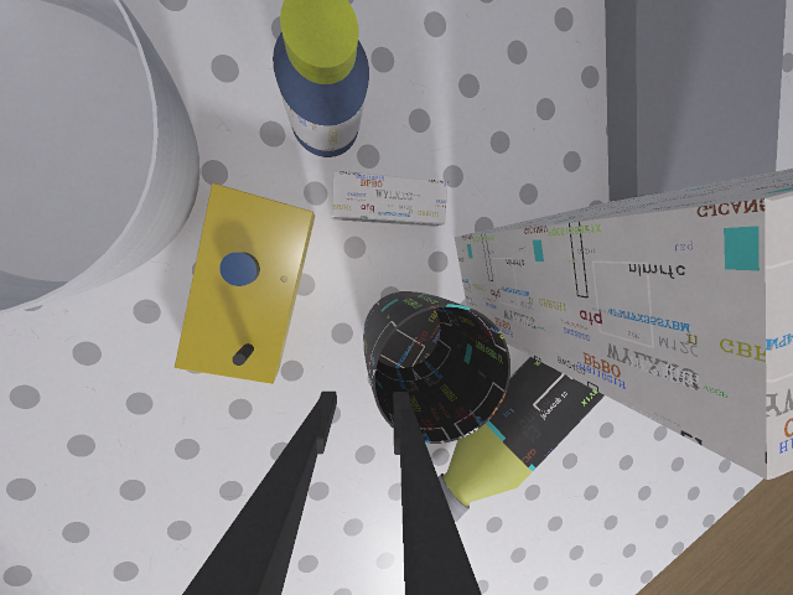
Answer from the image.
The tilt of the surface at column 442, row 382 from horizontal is 87 degrees.
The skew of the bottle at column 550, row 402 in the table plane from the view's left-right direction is 44 degrees.
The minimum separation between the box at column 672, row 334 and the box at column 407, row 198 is 0.7 inches.
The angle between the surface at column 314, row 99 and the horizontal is 63 degrees.
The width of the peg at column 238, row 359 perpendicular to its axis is 0.3 inches.
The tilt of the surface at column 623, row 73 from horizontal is 90 degrees.
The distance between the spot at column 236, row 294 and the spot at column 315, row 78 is 5.0 inches.
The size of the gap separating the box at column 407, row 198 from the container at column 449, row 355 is 1.9 inches.
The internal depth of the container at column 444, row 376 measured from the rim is 3.6 inches.
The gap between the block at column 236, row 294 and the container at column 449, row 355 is 2.0 inches.
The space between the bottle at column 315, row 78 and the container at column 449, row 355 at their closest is 3.9 inches.
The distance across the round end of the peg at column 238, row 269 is 0.8 inches.
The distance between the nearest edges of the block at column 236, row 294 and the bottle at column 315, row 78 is 1.6 inches.
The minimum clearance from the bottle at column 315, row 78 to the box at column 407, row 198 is 0.5 inches.
